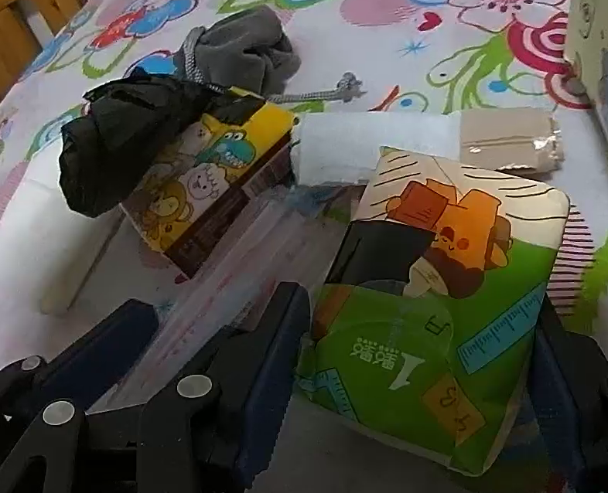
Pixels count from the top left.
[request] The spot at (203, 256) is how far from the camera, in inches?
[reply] Its depth is about 7.1 inches.
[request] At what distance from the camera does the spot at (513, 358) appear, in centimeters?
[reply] Its depth is about 9.3 centimeters.
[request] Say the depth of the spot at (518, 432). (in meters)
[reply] Looks like 0.114 meters.
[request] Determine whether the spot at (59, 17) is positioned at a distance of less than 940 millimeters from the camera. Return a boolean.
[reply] true
